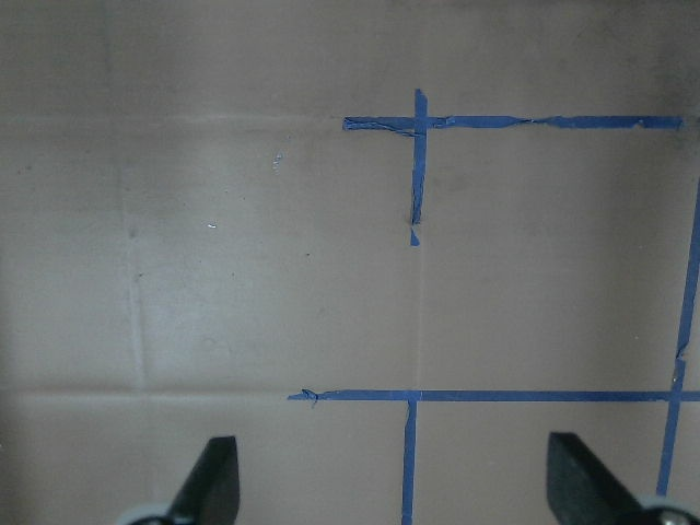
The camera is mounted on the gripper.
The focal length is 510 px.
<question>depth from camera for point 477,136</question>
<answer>Its depth is about 41.9 cm.</answer>
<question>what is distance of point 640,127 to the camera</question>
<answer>Its depth is about 41.6 cm.</answer>
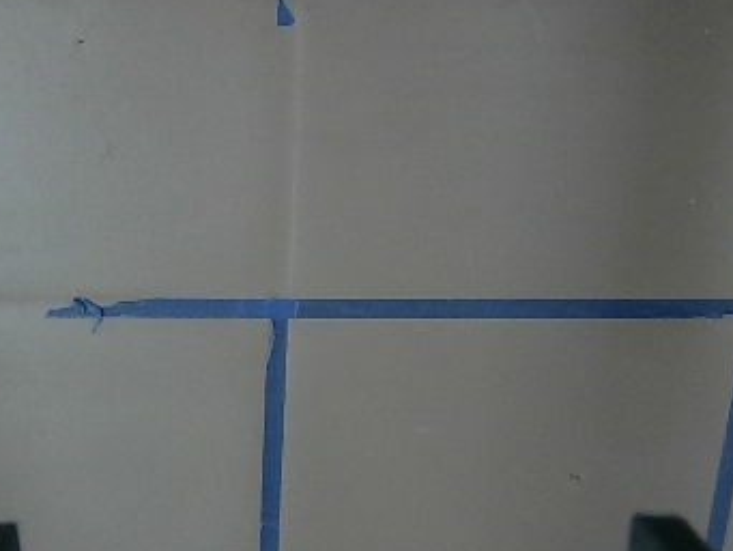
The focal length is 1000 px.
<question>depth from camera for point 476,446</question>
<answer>Its depth is about 54.0 cm.</answer>
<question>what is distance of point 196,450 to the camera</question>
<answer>Its depth is about 51.8 cm.</answer>
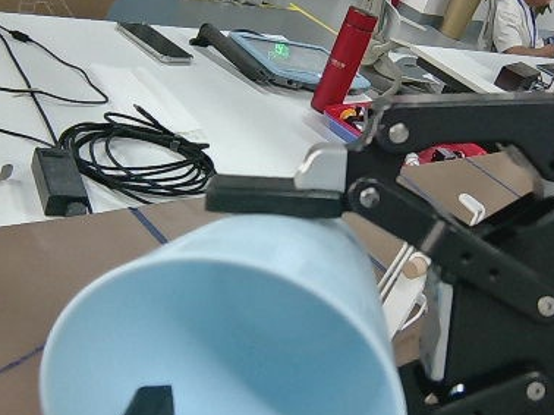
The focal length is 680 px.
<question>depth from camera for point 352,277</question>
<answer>Its depth is about 17.8 cm.</answer>
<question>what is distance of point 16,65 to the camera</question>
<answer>Its depth is about 110.5 cm.</answer>
